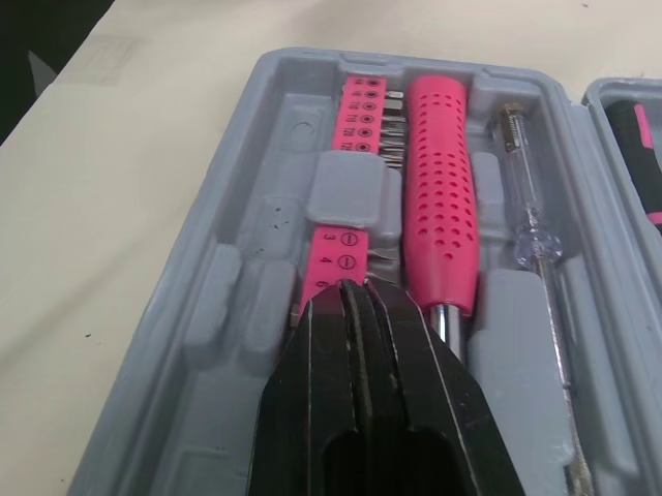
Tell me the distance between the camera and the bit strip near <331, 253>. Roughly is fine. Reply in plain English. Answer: Estimated at 4 in.
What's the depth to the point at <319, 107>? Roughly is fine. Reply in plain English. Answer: 6 in.
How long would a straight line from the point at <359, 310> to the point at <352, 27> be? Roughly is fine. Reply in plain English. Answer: Best guess: 7 in.
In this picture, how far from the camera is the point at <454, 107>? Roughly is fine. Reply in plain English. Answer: The point at <454, 107> sits about 6 in away.
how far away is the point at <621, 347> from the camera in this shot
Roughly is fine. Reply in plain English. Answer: About 4 in from the camera.
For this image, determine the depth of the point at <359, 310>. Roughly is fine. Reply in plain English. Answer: Around 3 in.
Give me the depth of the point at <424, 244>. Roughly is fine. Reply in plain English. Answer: Its depth is about 4 in.
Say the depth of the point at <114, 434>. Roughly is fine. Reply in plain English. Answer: About 3 in from the camera.
